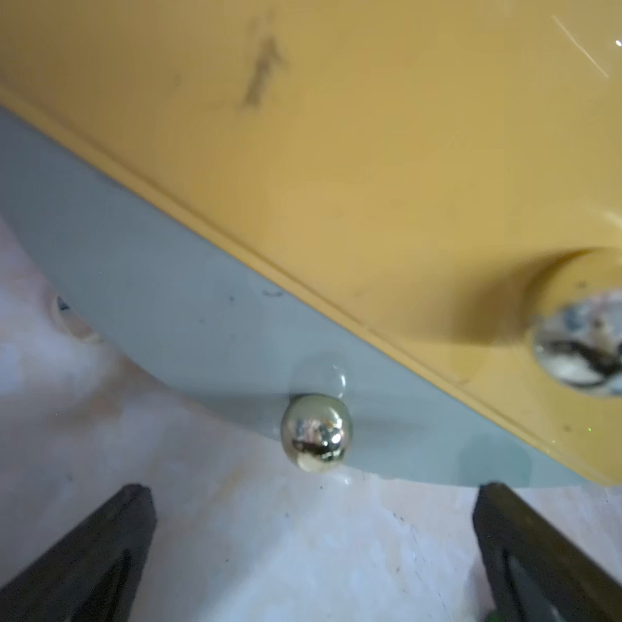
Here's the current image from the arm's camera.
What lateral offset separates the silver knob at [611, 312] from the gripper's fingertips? right 45 millimetres
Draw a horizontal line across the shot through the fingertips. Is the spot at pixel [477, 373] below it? no
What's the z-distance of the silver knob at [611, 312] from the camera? 52 millimetres
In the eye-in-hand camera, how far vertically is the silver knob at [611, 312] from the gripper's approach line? up 64 millimetres
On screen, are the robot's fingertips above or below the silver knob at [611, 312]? below
